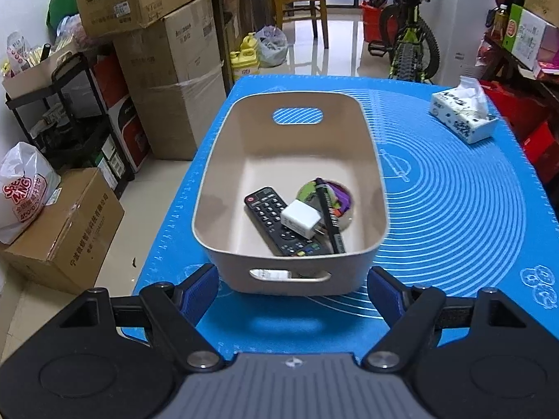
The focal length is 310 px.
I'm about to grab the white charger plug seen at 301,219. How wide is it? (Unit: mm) Maybe 51 mm.
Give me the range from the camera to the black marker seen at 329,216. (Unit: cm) The depth is 37.6 cm.
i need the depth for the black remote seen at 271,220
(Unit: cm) I'd estimate 41.8 cm.
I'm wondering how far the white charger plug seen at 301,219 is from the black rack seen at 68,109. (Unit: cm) My estimate is 90.4 cm.
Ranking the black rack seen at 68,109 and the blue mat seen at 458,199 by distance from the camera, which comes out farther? I think the black rack.
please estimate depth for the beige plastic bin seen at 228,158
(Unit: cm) Looks like 43.1 cm.
